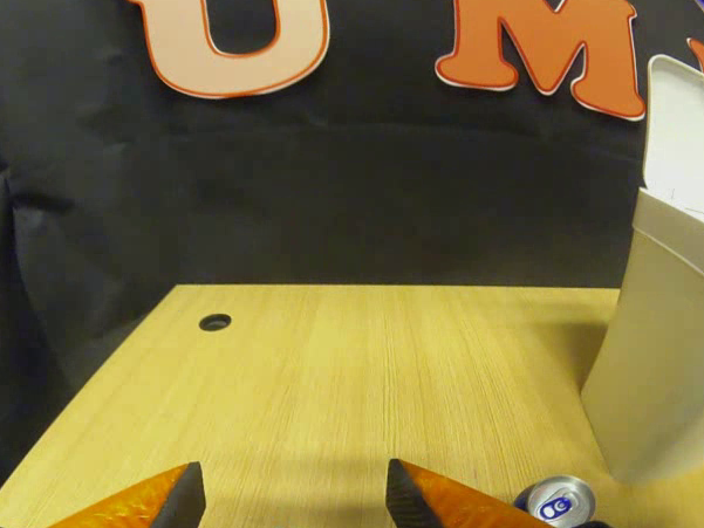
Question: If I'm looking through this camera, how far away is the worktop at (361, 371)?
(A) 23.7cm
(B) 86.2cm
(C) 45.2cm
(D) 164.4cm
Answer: C

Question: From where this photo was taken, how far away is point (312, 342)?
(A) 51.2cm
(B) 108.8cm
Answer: A

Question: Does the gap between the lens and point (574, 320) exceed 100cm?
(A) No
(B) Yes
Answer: A

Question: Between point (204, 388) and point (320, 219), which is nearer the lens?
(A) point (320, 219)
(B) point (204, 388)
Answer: B

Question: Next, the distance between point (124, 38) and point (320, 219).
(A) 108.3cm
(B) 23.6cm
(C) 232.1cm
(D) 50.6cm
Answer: D

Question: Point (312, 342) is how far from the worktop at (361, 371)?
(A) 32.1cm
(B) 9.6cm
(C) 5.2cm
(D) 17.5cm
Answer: B

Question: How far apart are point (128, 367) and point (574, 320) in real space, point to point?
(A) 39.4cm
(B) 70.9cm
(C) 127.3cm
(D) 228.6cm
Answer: B

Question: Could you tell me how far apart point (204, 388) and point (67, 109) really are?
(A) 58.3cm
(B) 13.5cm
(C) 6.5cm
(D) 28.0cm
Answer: A

